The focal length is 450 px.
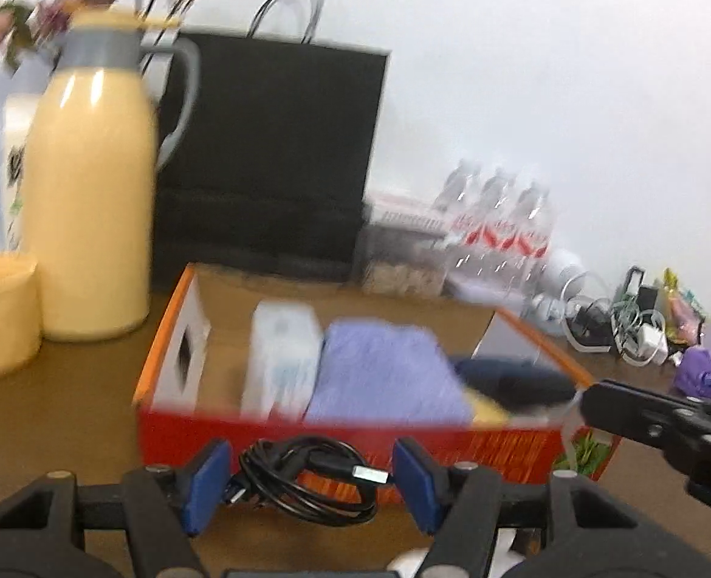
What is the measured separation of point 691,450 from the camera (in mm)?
165

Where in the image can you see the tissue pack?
[281,364]

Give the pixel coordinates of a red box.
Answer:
[419,435]

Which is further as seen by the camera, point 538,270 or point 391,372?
point 538,270

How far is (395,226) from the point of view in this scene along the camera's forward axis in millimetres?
507

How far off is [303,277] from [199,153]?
0.196 metres

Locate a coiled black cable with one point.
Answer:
(305, 480)

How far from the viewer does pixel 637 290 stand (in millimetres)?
745

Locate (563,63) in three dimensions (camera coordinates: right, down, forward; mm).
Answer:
(350, -380, 634)

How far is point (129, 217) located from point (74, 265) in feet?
0.224

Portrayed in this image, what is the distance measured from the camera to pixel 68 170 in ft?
1.076

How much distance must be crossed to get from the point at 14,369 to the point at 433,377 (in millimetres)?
338

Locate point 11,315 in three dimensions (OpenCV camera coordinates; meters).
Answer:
(-0.277, 0.014, 0.291)

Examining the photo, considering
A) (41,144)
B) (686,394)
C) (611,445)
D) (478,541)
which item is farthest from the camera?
(686,394)

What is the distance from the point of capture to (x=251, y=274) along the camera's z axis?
0.540 m

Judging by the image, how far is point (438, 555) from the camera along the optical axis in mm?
64

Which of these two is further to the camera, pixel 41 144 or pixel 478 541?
pixel 41 144

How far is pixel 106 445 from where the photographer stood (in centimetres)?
25.3

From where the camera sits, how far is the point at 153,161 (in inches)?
15.46

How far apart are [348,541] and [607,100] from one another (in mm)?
792
